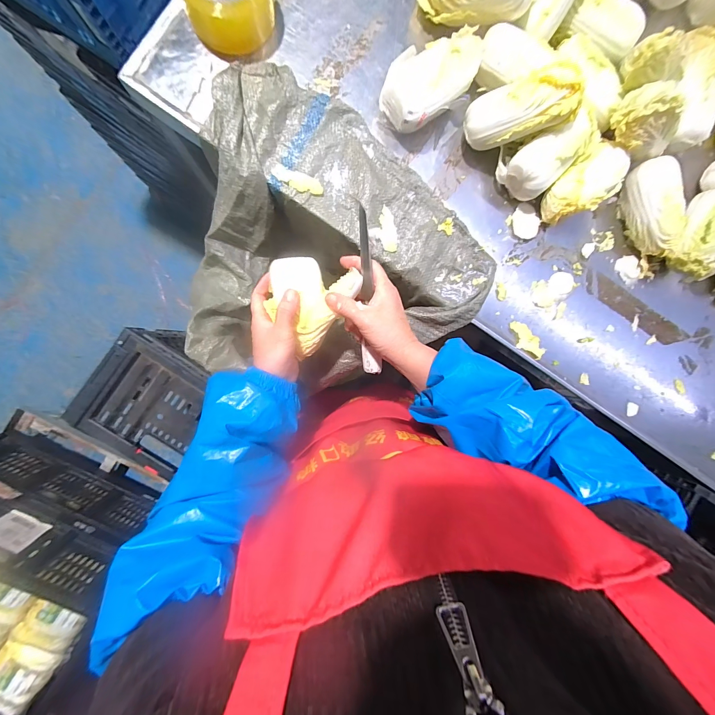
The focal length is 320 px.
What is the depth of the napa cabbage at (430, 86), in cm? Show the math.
Opposite edges: (380, 110), (482, 39)
Real size ≈ 17.3 cm
Size in pixels = √((482 − 380)² + (110 − 39)²) = 124 px
Depth = focal length × real size / size in pixels = 320 × 17.3 / 124 = 44.6 cm
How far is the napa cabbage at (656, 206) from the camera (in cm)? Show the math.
Opposite edges: (652, 158), (652, 256)
Real size ≈ 15.4 cm
Size in pixels = 256 − 158 = 98 px
Depth = focal length × real size / size in pixels = 320 × 15.4 / 98 = 50.3 cm
